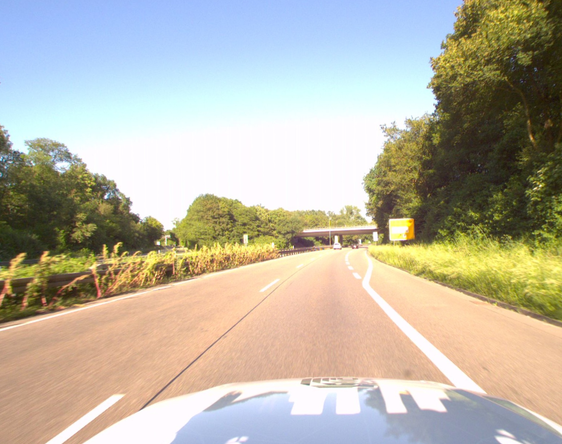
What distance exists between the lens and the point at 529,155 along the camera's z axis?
1441 centimetres

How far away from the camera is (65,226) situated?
5640 centimetres

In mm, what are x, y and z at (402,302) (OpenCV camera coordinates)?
(3078, 1990, 8378)

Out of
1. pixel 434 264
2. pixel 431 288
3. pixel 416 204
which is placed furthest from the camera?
pixel 416 204

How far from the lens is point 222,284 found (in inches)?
499

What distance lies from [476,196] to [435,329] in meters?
18.6

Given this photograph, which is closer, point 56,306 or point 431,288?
point 56,306

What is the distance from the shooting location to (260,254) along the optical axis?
31.9m

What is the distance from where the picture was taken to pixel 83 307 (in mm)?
8215

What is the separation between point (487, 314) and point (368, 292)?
3738 mm

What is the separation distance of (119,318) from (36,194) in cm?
6953

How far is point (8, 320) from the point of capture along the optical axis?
7068 mm

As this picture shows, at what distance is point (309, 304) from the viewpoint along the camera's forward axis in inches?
323

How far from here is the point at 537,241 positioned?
505 inches

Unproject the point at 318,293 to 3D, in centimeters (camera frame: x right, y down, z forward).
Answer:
(113, 207, 1003)

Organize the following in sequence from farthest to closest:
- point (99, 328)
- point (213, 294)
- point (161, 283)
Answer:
point (161, 283) > point (213, 294) > point (99, 328)

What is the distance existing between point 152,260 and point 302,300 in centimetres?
661

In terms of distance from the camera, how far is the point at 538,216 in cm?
1347

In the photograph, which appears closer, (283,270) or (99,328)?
(99,328)

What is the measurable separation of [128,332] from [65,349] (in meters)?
1.02

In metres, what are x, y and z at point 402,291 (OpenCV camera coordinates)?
(3.68, 2.08, 10.05)

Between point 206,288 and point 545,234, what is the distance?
40.4 ft

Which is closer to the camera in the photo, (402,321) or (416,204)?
(402,321)
